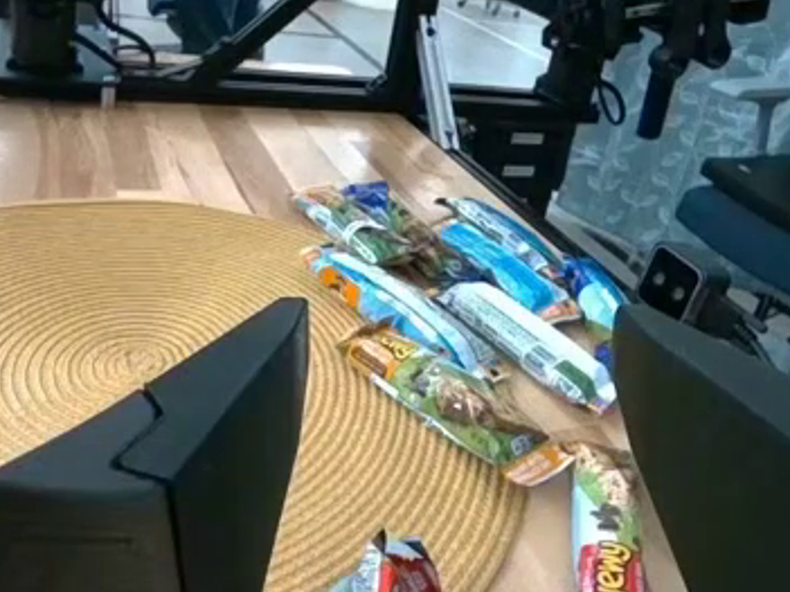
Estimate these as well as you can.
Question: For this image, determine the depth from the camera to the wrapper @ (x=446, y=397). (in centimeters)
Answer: ~34.7 centimeters

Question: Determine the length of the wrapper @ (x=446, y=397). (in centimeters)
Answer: ~12.0 centimeters

